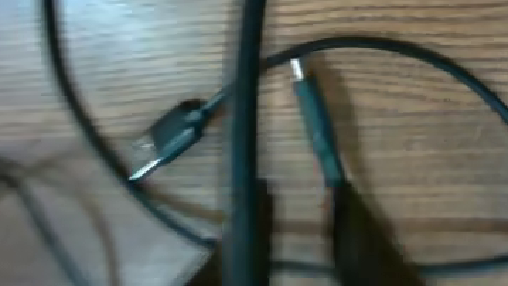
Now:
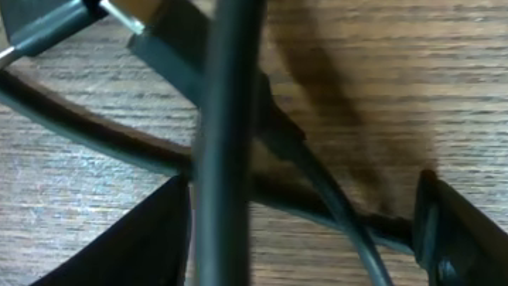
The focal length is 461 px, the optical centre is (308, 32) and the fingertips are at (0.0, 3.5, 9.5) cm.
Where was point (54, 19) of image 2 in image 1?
[177, 143]
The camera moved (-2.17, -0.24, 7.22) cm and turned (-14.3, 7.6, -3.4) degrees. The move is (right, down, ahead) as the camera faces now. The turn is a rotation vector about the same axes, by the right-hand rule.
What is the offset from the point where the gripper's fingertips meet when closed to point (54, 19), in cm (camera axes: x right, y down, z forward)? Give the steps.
Match in image 1: (177, 143)
Lens distortion: small
Without the rotation = (177, 143) rotated by (14.3, -7.6, 3.4) degrees = (109, 18)
Parallax in x = 109 - 54 = 55 px
Pixels from centre = 109 - 308 = -199 px
Depth = (focal length · move right - pixels from centre · move ahead) / parallax = (461 · (-2.17) - (-199) · 7.22) / 55 = (-1000.37 - (-1436.78)) / 55 = 436.41 / 55 = 7.9 cm
Right of the camera = (x - centre x) · depth / focal length = (54 - 308) · 7.9 / 461 = -4.4 cm
Down from the camera = (y - centre y) · depth / focal length = (19 - 32) · 7.9 / 461 = -0.2 cm
From the fingertips = (right, down, depth) - fingertips = (-4.4, -0.2, 7.9) - (0.0, 3.5, 9.5) = (-4.4, -3.7, -1.6) cm
Between the fingers? no
